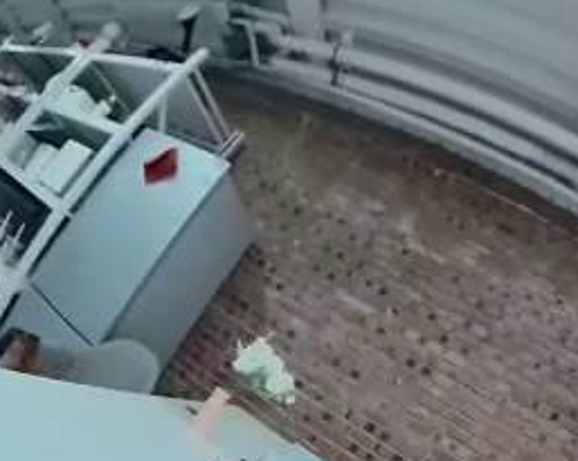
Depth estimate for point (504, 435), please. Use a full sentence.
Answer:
The camera is separated from point (504, 435) by 116.7cm.
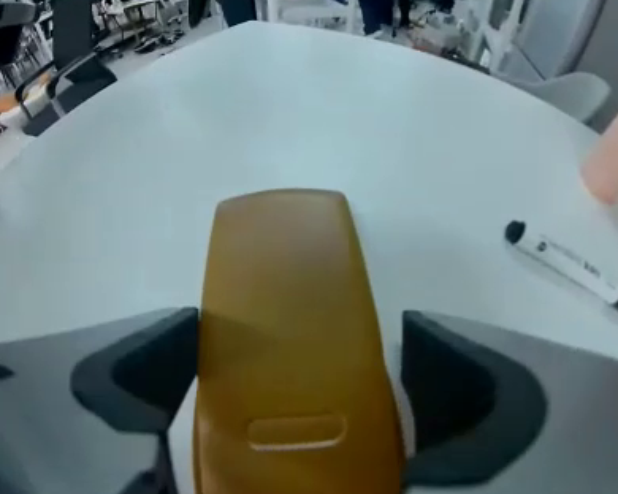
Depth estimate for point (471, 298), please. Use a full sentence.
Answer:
The camera is separated from point (471, 298) by 12.3cm.
